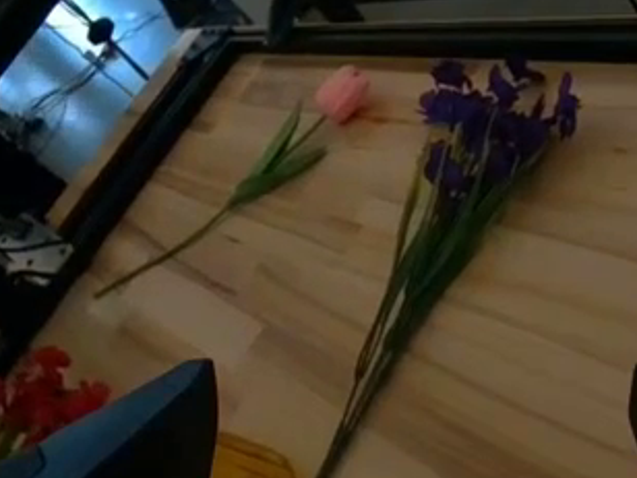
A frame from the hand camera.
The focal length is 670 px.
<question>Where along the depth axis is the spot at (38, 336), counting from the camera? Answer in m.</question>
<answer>0.699 metres</answer>
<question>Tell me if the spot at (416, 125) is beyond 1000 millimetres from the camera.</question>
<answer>no</answer>
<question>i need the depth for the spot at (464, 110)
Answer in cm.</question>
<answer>42.3 centimetres</answer>
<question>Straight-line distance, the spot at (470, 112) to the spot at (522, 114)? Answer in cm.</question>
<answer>3.3 centimetres</answer>
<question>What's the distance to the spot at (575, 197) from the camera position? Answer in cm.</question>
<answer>38.3 centimetres</answer>
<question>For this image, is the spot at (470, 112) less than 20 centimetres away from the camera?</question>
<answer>no</answer>
